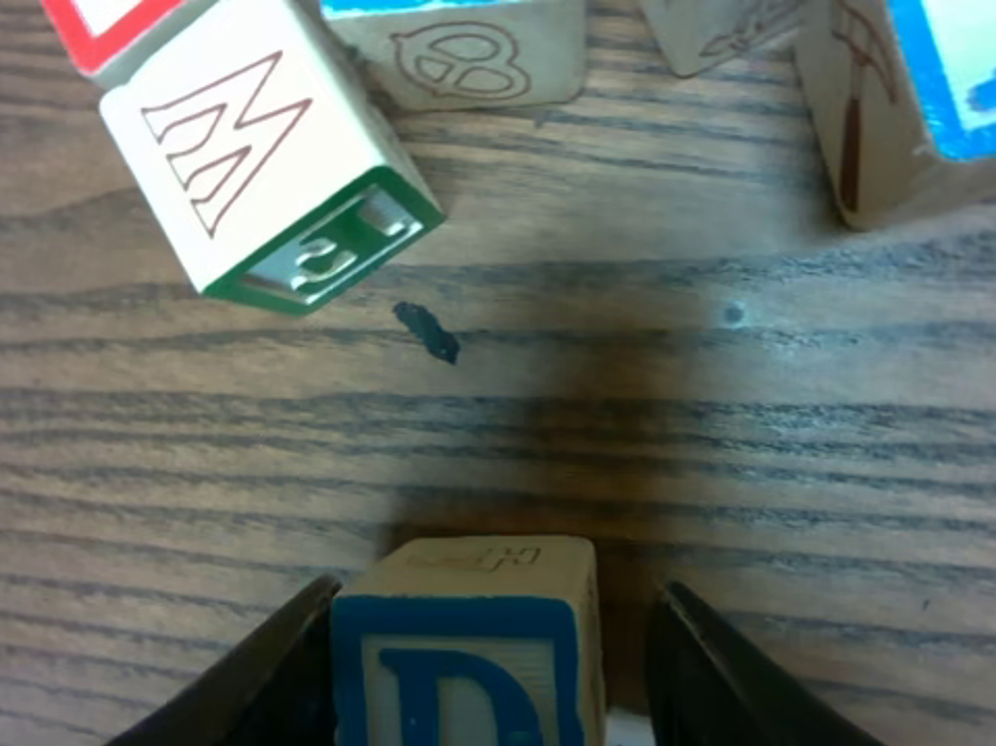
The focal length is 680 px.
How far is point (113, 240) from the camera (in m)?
0.120
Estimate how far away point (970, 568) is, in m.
0.092
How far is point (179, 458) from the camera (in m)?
0.117
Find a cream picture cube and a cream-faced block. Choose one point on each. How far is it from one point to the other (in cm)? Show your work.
Cream picture cube: at (260, 148), depth ≈ 8.0 cm
Cream-faced block: at (464, 622), depth ≈ 7.3 cm
Offset in the image plane ≈ 5.9 cm
Depth offset = 8.0 − 7.3 = 0.7 cm
Straight-line distance = √(offset in the image plane² + depth offset²) = √(5.9² + 0.7²) = 5.9 cm
